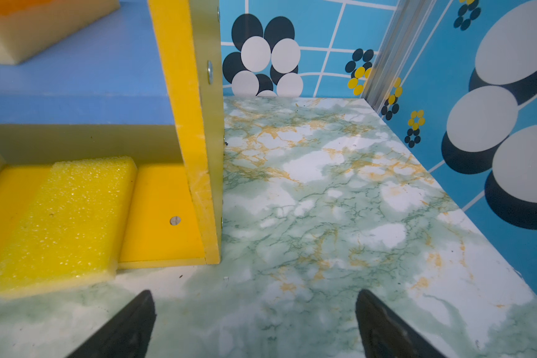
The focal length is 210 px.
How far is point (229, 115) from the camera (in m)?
0.356
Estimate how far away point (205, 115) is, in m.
0.096
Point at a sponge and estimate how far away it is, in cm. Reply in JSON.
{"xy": [61, 252], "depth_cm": 15.1}
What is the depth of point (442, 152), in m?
0.331
